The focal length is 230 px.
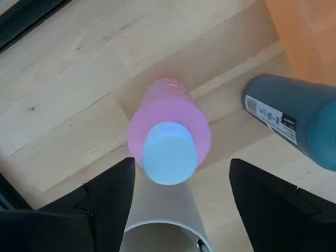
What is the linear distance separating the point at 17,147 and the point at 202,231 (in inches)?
9.78

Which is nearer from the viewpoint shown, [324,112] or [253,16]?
[324,112]

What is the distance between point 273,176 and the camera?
8.6 cm

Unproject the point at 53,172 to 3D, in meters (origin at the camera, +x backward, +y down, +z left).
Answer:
(-0.291, 0.061, 0.151)

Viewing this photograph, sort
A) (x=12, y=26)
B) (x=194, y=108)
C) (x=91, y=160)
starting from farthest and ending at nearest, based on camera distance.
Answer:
(x=91, y=160) → (x=12, y=26) → (x=194, y=108)

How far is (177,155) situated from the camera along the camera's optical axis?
10.4cm

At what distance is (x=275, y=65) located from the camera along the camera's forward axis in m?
0.252

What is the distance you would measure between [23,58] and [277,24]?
27.8 cm

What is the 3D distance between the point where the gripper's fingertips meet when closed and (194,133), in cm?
2.5

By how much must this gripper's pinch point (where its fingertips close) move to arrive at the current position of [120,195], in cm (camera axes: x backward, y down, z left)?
(2.9, 0.5, 2.4)

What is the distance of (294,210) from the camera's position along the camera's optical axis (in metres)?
0.062

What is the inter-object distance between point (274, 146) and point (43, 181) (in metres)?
0.301

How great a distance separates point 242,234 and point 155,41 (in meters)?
0.284

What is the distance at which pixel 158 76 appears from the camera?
0.255 metres

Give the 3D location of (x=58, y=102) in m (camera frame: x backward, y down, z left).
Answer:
(-0.263, -0.028, 0.129)

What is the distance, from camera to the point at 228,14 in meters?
0.236

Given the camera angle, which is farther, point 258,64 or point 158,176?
point 258,64

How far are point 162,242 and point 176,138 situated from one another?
166 mm

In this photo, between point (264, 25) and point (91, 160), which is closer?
point (264, 25)

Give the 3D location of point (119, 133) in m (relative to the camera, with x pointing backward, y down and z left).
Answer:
(-0.275, 0.010, 0.060)

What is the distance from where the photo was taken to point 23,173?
0.956 ft

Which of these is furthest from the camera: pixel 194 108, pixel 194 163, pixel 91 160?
pixel 91 160

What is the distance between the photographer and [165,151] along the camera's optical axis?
4.09 inches

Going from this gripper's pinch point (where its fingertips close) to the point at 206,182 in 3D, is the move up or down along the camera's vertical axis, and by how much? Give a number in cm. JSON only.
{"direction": "down", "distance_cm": 5.3}

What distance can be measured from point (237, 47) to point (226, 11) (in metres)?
0.038

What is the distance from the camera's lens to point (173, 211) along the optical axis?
0.178m

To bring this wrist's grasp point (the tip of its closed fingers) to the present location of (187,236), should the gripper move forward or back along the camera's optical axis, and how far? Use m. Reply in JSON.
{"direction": "forward", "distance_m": 0.106}
